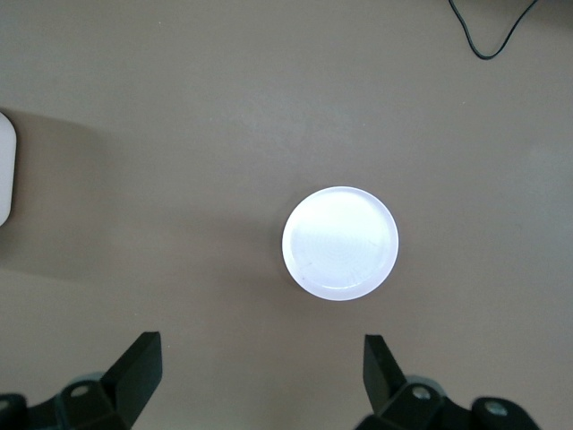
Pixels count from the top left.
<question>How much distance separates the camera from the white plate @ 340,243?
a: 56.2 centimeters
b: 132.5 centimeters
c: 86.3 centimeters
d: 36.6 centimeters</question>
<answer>a: 56.2 centimeters</answer>
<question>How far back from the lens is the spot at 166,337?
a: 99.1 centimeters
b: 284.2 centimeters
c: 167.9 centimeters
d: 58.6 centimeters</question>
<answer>d: 58.6 centimeters</answer>
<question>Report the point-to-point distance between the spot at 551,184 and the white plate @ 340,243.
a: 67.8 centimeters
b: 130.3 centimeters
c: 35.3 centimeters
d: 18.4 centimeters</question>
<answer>c: 35.3 centimeters</answer>
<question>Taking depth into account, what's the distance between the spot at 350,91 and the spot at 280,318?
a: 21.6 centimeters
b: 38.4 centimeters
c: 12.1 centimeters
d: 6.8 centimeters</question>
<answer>b: 38.4 centimeters</answer>
